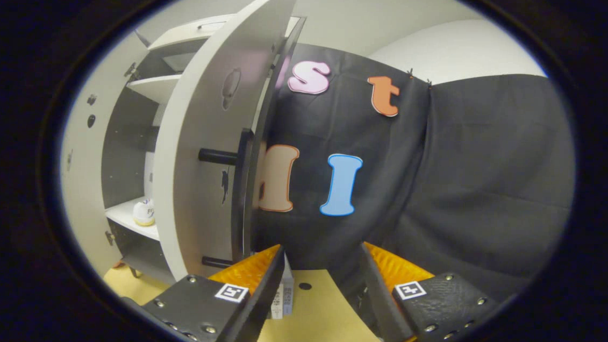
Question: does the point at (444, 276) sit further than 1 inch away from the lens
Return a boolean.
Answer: true

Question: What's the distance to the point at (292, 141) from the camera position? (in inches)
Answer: 27.0 inches

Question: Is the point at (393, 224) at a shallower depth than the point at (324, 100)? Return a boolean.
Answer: false

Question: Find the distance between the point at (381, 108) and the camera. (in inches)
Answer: 28.7 inches

